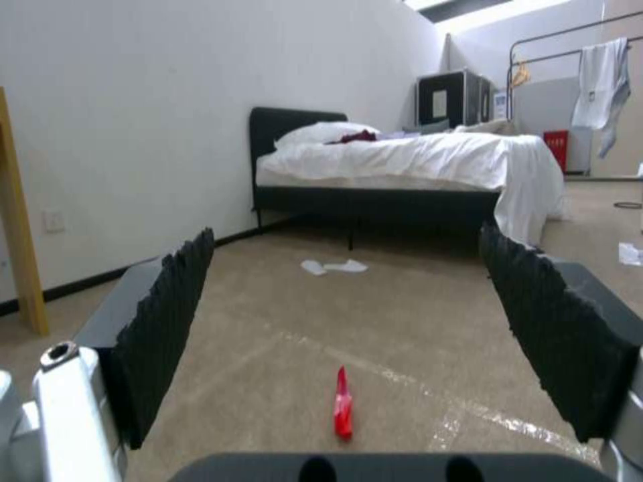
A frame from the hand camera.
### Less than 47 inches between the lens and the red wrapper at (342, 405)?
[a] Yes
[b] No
a

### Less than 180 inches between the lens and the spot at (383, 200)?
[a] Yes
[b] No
a

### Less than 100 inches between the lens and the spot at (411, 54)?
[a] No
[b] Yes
a

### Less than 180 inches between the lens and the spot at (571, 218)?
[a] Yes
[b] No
a

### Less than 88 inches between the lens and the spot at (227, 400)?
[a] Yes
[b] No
a

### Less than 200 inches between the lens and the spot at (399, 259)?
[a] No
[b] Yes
b

